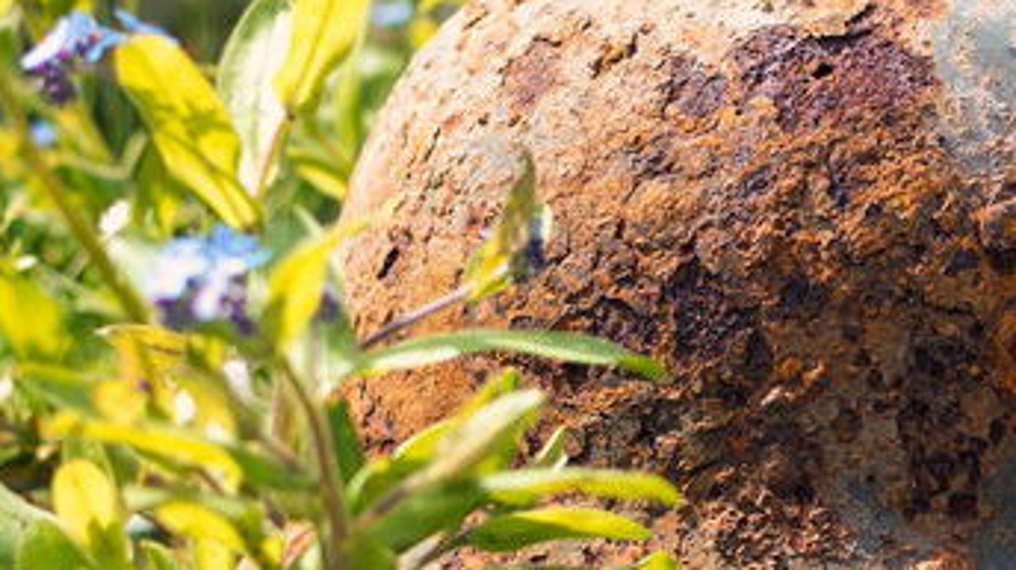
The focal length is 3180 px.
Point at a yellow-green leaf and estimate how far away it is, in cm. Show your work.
Position in the image: (193, 119)
Opposite edges: (172, 42), (222, 220)
Span in the image = sqrt((222 - 172)^2 + (220 - 42)^2) = 185 px
True span: about 4.0 cm
Distance from the camera = focal length * true span / span in the image = 3180 * 4.0 / 185 = 68.8 cm
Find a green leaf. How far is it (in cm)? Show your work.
Position in the image: (509, 347)
Opposite edges: (367, 355), (663, 364)
Span in the image = sqrt((663 - 367)^2 + (364 - 355)^2) = 296 px
True span: about 5.9 cm
Distance from the camera = focal length * true span / span in the image = 3180 * 5.9 / 296 = 63.4 cm
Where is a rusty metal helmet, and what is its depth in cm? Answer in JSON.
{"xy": [955, 305], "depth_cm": 74.1}
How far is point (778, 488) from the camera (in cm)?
73.9
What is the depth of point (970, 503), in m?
0.74
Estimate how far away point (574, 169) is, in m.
0.76
